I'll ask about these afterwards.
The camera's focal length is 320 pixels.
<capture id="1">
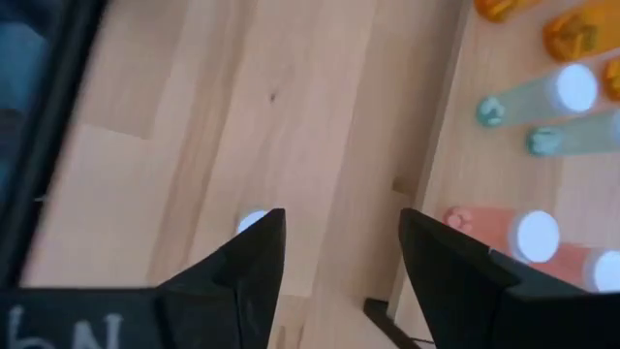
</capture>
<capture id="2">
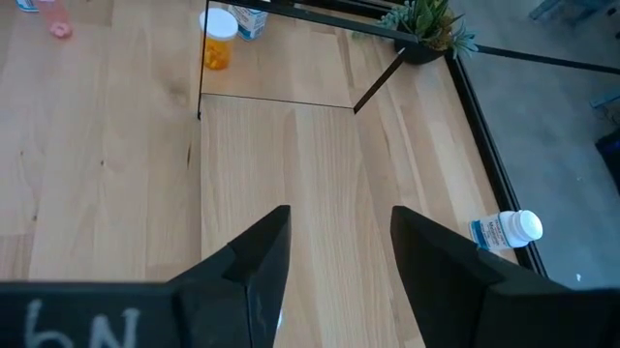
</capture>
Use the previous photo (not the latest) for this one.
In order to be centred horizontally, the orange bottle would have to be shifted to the left.
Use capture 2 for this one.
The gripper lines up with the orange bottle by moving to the left.
